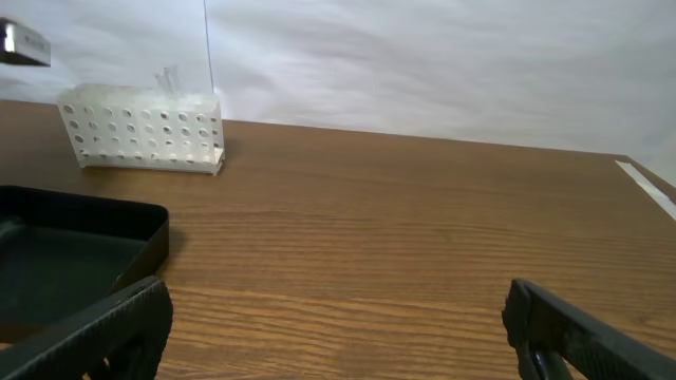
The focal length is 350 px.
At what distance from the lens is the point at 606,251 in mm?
401

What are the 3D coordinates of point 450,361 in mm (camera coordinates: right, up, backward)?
(89, -132, -269)

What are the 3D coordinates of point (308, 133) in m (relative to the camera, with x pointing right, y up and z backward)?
(-0.048, 0.104, -0.604)

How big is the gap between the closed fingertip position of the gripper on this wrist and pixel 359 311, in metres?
0.215

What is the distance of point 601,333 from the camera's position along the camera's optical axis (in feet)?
0.227

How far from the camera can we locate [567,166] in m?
0.587

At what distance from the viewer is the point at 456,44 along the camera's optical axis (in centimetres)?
54.2

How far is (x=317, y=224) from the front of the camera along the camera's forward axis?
1.300 ft

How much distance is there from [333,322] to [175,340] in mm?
123

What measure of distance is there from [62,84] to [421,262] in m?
0.663

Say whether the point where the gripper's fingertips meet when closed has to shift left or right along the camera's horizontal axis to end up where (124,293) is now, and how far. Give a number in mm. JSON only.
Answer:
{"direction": "left", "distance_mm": 53}

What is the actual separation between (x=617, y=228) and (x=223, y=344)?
48.9 centimetres

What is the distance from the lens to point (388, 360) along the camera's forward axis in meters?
0.265

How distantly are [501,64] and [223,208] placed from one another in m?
0.484

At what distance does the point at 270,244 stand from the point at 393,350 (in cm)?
16.1

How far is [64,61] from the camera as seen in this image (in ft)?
1.880

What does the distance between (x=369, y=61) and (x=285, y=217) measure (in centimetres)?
31.3

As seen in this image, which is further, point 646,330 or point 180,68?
point 180,68

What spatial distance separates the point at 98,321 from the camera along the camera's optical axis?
7.4 cm

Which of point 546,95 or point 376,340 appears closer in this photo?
point 376,340

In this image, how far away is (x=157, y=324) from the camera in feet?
0.305

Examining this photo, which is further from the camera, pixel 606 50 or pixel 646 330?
pixel 606 50

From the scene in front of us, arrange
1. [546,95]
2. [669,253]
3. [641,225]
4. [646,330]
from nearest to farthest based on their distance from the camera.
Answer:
[646,330], [669,253], [641,225], [546,95]

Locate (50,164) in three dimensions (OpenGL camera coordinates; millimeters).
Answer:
(-378, 39, -453)

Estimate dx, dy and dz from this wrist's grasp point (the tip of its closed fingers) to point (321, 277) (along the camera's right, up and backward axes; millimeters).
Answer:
(-14, -49, -231)

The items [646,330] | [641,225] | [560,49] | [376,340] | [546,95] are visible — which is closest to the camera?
[376,340]

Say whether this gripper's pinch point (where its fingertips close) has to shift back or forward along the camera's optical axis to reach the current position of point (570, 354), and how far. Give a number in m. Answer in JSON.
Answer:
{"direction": "back", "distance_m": 0.028}
